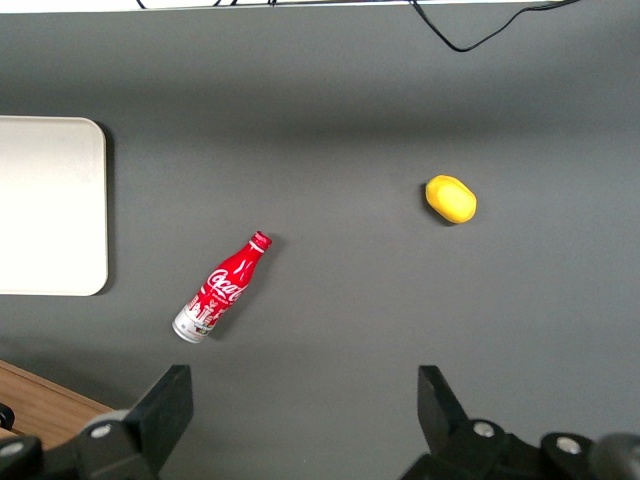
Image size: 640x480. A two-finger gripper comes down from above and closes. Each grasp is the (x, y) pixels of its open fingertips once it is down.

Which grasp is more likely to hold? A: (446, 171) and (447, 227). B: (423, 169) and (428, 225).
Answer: A

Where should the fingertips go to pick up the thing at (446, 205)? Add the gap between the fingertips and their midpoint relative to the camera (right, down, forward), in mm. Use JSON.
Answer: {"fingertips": [[432, 218], [462, 179]], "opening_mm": 75, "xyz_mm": [189, -64, 591]}

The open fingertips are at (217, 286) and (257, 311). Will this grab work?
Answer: No

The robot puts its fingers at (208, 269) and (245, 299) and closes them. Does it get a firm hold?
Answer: Yes

